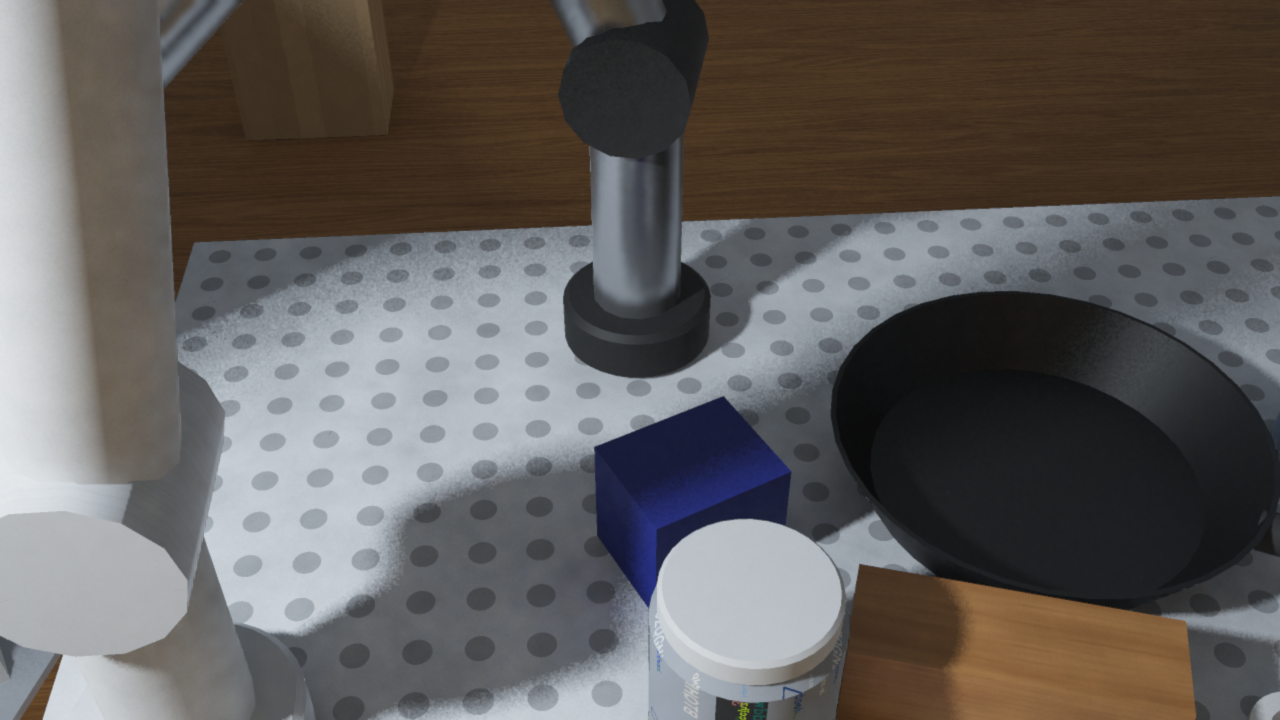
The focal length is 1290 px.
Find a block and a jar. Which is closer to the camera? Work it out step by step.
Block: at (682, 485), depth ≈ 64.3 cm
Jar: at (747, 627), depth ≈ 52.5 cm
Comparison: 52.5 < 64.3
Closer: jar
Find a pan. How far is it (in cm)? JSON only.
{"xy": [1055, 449], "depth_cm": 75.4}
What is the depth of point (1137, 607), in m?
0.67
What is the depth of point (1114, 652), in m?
0.59
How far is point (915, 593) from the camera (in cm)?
61.1
